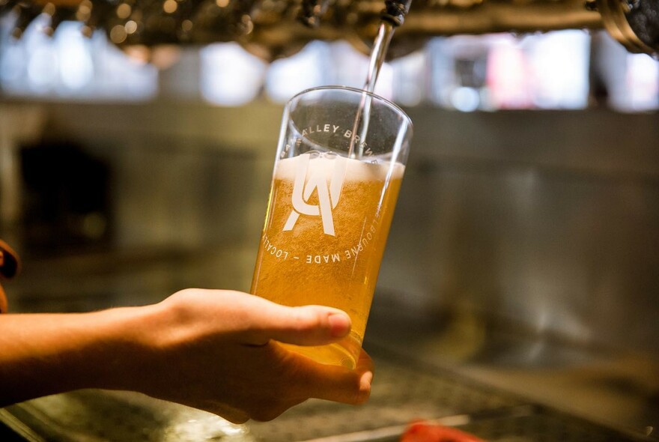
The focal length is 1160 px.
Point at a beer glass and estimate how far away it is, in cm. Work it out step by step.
Location: (332, 207)
Edges: (311, 356), (350, 88)
Span in the image = sqrt((350 - 311)^2 + (356 - 88)^2) = 271 px
Actual span ≈ 14.7 cm
Depth = focal length * actual span / span in the image = 1160 * 14.7 / 271 = 62.9 cm
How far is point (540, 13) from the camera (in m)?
0.754
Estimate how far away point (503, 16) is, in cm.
77.5
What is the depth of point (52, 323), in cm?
65.0
